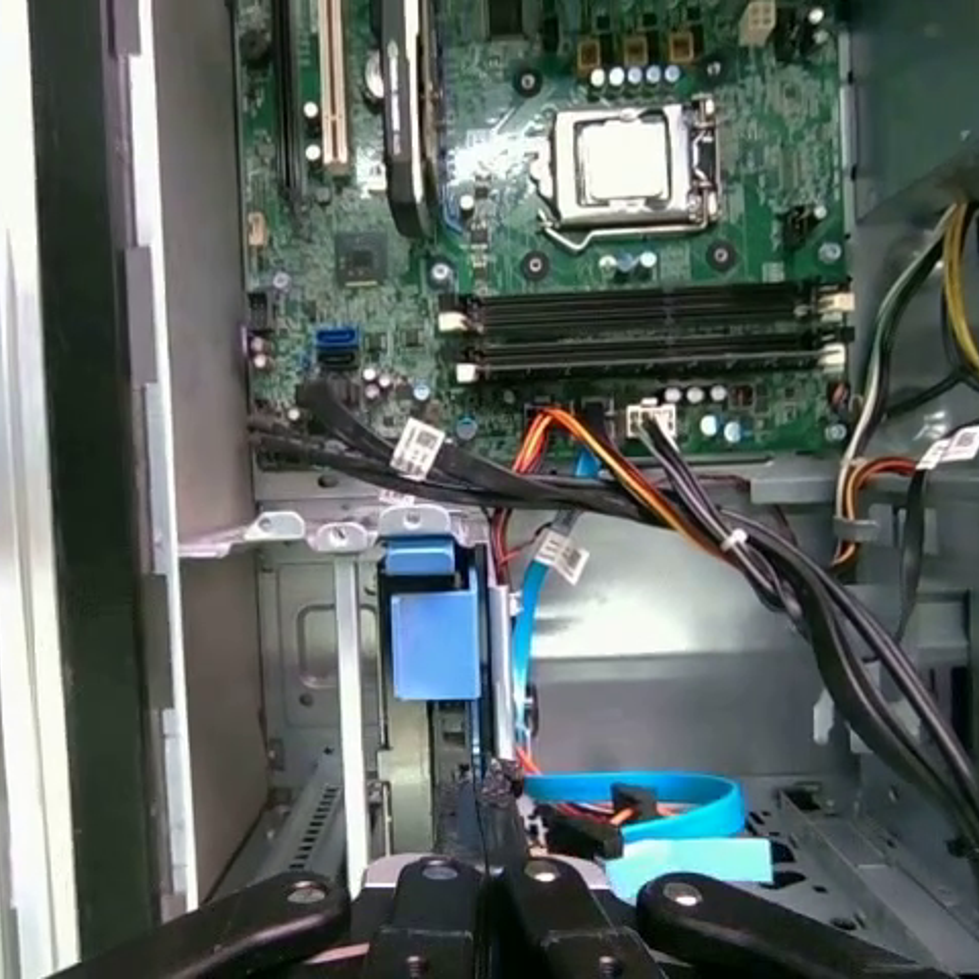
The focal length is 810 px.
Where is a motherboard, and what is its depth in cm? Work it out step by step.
Location: (519, 204)
Opposite edges: (243, 230), (847, 230)
Span in pixels = 847 - 243 = 604 px
Physical span ≈ 24.6 cm
Distance from the camera = focal length * physical span / span in pixels = 810 * 24.6 / 604 = 33.0 cm
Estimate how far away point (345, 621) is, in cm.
19.9
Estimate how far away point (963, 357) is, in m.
0.294
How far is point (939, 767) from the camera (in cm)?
22.0
